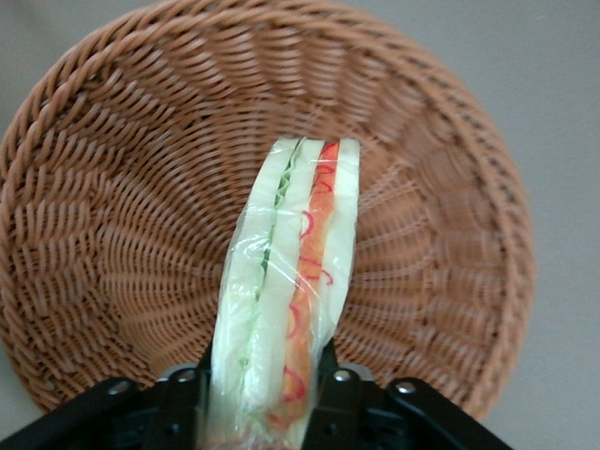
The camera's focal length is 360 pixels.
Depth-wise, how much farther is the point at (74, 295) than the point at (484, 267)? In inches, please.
1.4 in

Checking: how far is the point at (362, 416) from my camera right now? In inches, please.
4.0 in

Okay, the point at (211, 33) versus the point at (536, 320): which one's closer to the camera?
The point at (211, 33)

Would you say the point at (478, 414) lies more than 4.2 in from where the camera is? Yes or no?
Yes

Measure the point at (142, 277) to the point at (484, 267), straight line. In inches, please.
8.2 in

